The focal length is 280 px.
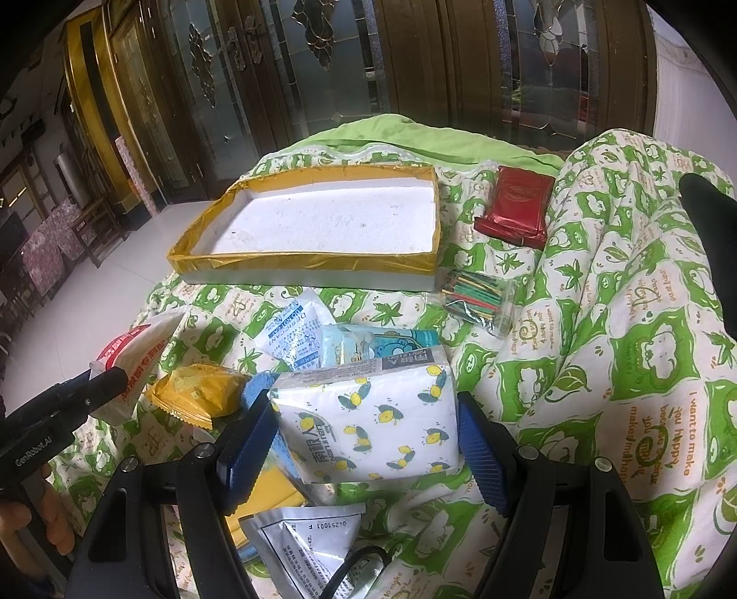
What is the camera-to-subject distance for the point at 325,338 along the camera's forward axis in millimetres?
176

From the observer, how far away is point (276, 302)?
0.252 meters

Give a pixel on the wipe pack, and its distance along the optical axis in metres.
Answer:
(134, 360), 0.156 metres

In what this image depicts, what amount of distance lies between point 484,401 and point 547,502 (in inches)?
4.00

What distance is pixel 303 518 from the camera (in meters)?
0.115

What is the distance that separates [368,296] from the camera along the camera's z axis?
0.245 metres

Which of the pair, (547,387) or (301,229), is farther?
(301,229)

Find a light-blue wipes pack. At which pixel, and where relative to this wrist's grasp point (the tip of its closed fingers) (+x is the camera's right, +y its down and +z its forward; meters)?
(378, 341), offset (0.007, -0.022, 0.045)

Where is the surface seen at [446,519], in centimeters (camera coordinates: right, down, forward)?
(3.9, 9.7, 10.7)

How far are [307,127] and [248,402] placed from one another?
132.6 cm

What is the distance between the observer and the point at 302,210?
0.347m

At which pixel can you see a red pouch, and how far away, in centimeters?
(516, 208), 26.1 centimeters

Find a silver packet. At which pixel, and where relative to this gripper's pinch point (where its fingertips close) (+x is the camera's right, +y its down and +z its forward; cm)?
(304, 544), offset (-3.2, 7.9, -2.1)

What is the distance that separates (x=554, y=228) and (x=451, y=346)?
14.3 cm

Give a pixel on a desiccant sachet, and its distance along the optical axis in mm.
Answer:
(295,337), 189 mm

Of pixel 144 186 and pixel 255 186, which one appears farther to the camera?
pixel 144 186

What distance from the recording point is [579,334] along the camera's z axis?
0.479 feet

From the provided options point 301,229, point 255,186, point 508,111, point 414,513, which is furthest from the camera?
point 508,111

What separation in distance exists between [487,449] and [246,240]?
34.3cm

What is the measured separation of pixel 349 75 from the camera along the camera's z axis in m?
0.812

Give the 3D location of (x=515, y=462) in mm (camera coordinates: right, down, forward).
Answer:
(43, 42, 65)

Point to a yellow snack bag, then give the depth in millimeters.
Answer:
[198,396], 151 millimeters

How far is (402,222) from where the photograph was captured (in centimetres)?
29.9
